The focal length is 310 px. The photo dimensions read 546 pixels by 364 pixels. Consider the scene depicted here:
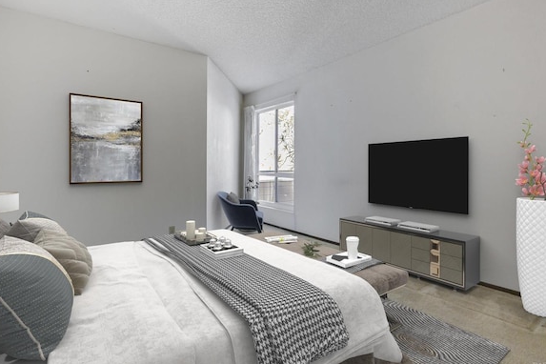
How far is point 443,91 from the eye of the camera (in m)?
3.44

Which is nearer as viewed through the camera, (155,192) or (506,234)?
(506,234)

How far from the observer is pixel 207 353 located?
1.10 meters

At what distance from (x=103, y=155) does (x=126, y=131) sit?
0.41m

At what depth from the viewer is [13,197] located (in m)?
2.31

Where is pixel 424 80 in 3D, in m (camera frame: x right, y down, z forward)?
(1.74, -1.17, 3.59)

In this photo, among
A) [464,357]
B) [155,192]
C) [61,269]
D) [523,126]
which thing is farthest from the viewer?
[155,192]

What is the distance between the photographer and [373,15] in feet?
11.2

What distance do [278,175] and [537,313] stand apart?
411 centimetres

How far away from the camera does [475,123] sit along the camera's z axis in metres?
3.22

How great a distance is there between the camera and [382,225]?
11.9 ft

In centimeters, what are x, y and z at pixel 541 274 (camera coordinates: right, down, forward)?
(211, 73, 251)

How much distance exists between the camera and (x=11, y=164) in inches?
127

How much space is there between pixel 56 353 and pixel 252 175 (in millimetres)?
5317

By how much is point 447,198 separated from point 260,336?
297 centimetres

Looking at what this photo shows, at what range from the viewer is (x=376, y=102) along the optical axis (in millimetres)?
4075

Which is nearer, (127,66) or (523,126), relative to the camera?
(523,126)

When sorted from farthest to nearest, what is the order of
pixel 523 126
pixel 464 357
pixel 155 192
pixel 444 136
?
pixel 155 192
pixel 444 136
pixel 523 126
pixel 464 357

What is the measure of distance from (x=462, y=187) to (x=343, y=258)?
1866 millimetres

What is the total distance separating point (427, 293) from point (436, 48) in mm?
2617

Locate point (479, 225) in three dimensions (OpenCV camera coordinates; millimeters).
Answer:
(2084, 436, 3198)

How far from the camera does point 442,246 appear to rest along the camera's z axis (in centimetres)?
308

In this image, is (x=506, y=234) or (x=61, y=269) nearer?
(x=61, y=269)
